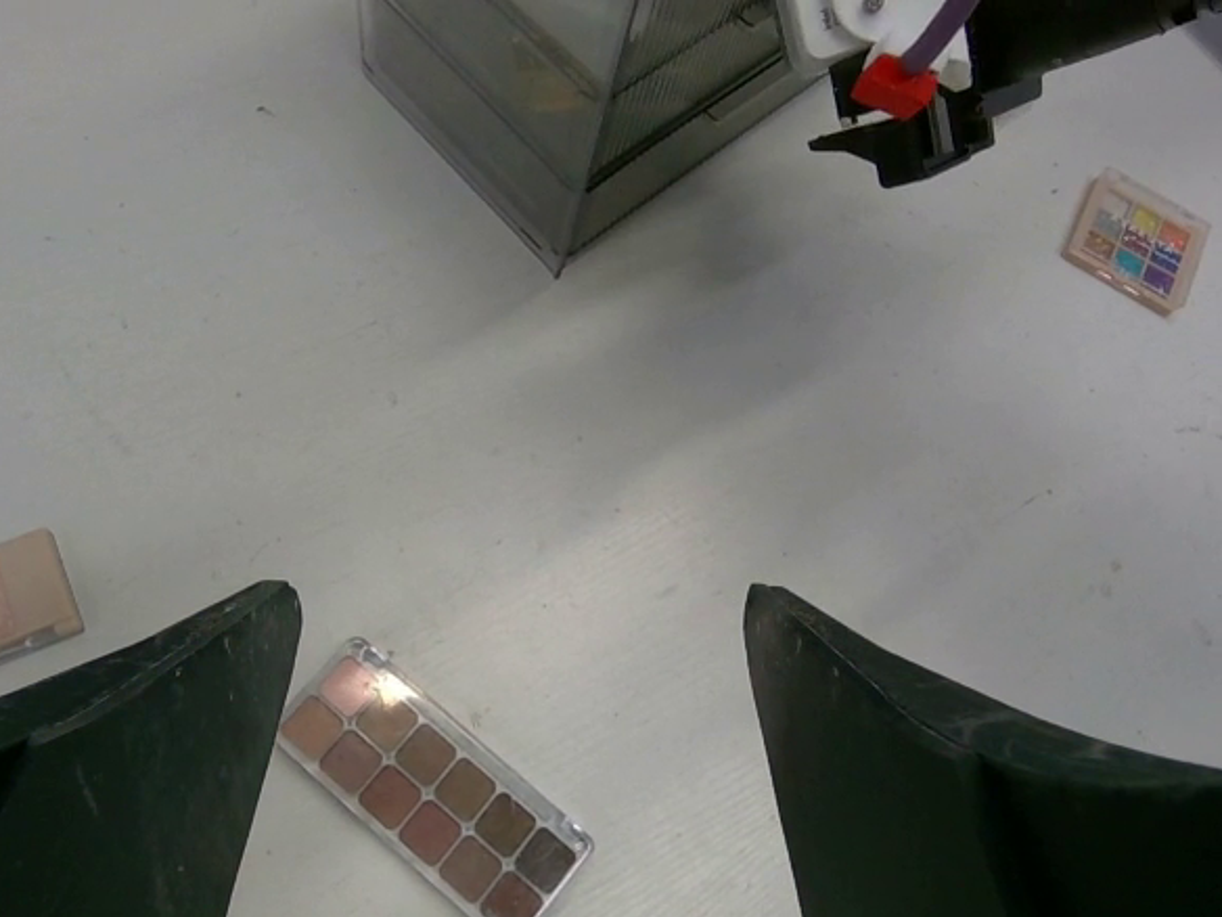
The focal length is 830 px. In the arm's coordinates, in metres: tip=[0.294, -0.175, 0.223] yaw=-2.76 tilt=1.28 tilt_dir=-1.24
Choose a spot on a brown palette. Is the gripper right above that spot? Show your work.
Brown palette: pixel (432, 792)
Spot straight below the gripper: (456, 737)
Error right in the picture ≈ -0.009 m
Error up in the picture ≈ -0.022 m
Picture right, in the arm's axes = (cos(yaw), sin(yaw)) = (cos(-2.76), sin(-2.76)) = (-0.928, -0.372)
Picture up, in the arm's axes = (-sin(yaw), cos(yaw)) = (0.372, -0.928)
Move = error right · picture right + error up · picture up = -0.009 · (-0.928, -0.372) + (-0.022) · (0.372, -0.928) = (0.000, 0.024) m
Target = tip + move = (0.294, -0.175) + (0.000, 0.024) = (0.294, -0.151) m
Distance to move = √(0.000² + 0.024²) = 0.024 m
Lined up (within 0.02 m)? 0.024 ≥ 0.02, so no
